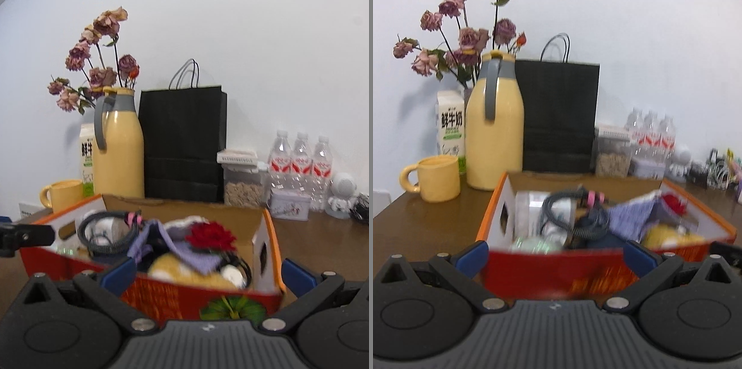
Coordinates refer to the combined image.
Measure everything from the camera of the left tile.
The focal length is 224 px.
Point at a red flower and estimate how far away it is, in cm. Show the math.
Position in the image: (211, 234)
Edges: (189, 233), (235, 239)
Size in pixels = √((235 − 189)² + (239 − 233)²) = 46 px
True size ≈ 5.3 cm
Depth = focal length × true size ÷ size in pixels = 224 × 5.3 ÷ 46 = 25.8 cm
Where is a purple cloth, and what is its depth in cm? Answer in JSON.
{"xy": [185, 251], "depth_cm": 23.9}
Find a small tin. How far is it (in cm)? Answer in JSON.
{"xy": [290, 204], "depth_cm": 53.6}
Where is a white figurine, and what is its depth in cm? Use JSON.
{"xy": [341, 194], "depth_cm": 56.7}
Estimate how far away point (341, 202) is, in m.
0.582
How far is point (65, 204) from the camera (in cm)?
46.3
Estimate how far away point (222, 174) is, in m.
0.591
